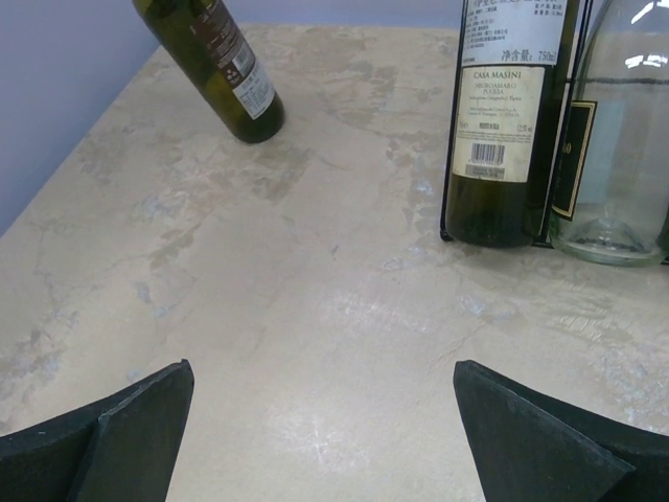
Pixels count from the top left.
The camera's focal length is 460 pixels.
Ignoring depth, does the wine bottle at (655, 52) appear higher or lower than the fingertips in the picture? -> In the picture, the wine bottle at (655, 52) appears higher than the fingertips.
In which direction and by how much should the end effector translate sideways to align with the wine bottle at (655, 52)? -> I'd say 21 cm to the right.
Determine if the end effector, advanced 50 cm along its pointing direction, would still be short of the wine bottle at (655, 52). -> No
